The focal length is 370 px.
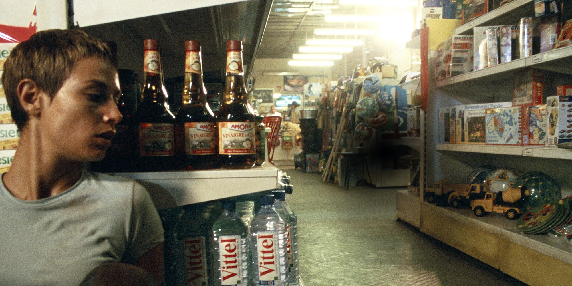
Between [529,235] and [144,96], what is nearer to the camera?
[144,96]

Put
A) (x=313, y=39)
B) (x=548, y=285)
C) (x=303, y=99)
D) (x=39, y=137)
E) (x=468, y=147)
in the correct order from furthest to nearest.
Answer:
1. (x=303, y=99)
2. (x=313, y=39)
3. (x=468, y=147)
4. (x=548, y=285)
5. (x=39, y=137)

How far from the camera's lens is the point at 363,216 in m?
4.36

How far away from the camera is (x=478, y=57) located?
9.44 feet

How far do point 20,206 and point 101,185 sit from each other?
0.51 ft

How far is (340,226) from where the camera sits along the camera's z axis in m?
3.90

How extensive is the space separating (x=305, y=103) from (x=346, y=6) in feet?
12.6

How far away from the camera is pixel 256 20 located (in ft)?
5.08

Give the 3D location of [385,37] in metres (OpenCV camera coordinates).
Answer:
(2.75, -2.93, 10.13)

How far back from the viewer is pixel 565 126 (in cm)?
210

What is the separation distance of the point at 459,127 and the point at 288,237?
8.49 ft

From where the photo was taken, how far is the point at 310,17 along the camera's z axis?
10.2 metres

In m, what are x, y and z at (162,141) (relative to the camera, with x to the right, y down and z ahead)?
(-0.34, -0.01, 1.01)

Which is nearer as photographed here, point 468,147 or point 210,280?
point 210,280

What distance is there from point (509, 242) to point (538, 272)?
264 mm

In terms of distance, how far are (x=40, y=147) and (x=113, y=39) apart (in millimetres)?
964

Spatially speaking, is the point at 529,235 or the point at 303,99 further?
the point at 303,99

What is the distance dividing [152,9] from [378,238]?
310cm

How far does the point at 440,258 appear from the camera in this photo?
288cm

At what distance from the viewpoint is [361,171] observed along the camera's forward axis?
23.0ft

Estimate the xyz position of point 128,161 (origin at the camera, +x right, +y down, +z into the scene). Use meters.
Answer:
(-0.46, 0.05, 1.06)

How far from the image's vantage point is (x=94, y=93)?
2.57ft

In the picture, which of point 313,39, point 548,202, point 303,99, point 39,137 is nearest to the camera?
point 39,137
